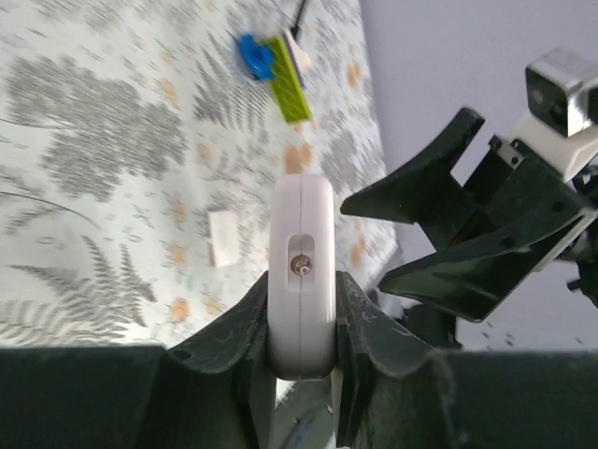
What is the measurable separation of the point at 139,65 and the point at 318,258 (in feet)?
0.869

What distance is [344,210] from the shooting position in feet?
1.013

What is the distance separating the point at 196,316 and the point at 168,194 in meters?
0.102

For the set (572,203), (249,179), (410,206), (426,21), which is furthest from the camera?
(426,21)

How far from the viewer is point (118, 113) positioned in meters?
0.282

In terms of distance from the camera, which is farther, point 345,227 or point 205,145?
point 345,227

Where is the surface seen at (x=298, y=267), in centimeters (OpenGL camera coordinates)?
(0.0, -1.1, -10.1)

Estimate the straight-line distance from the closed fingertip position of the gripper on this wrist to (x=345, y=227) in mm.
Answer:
471

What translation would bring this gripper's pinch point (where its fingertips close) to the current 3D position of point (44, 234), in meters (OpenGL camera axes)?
(-0.149, 0.015, -0.085)

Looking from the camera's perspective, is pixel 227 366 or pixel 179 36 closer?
pixel 227 366

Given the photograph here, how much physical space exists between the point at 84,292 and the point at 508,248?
0.259 meters

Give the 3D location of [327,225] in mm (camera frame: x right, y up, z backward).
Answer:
(8, 0, -105)

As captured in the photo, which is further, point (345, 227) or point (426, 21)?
point (426, 21)

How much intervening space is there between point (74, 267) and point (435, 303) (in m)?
0.228

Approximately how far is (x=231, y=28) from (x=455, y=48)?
0.493 m

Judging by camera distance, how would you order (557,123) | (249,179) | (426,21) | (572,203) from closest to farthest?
(572,203) → (557,123) → (249,179) → (426,21)

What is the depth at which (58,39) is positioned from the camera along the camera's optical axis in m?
0.249

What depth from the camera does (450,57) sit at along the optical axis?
727mm

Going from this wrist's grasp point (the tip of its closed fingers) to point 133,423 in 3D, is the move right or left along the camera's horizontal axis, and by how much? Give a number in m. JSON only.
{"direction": "left", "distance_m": 0.018}

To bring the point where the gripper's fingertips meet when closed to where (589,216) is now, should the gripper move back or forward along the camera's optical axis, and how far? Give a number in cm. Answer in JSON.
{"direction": "forward", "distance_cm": 6.7}

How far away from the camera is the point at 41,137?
0.236 meters

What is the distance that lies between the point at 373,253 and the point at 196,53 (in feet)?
1.536

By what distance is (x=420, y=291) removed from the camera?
0.828 feet

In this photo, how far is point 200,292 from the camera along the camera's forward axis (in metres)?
0.338

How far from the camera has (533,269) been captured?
0.236 meters

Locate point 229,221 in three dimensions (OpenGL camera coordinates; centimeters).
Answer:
(-6.4, 0.3, -37.6)

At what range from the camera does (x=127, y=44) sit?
292 millimetres
